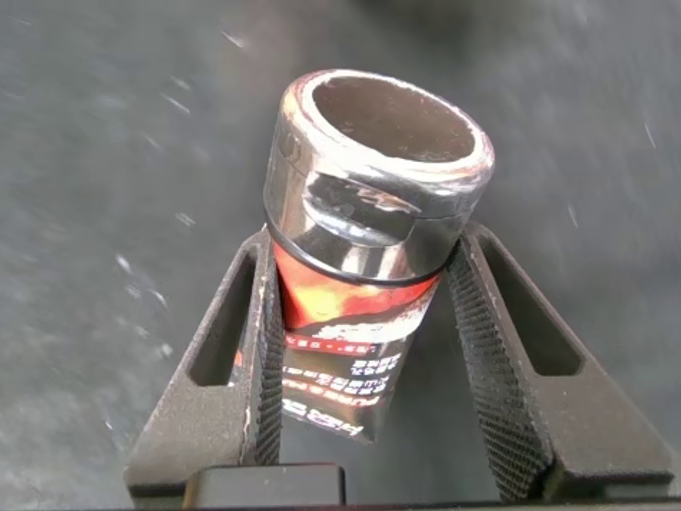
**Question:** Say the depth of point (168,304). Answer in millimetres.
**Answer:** 259 millimetres

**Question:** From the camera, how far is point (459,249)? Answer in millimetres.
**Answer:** 110 millimetres

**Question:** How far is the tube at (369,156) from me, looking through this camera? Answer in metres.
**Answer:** 0.086 metres

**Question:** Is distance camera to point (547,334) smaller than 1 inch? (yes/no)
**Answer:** no

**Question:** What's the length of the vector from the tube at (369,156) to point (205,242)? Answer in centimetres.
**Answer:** 18.6 centimetres

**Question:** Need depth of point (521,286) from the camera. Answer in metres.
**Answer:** 0.096 metres

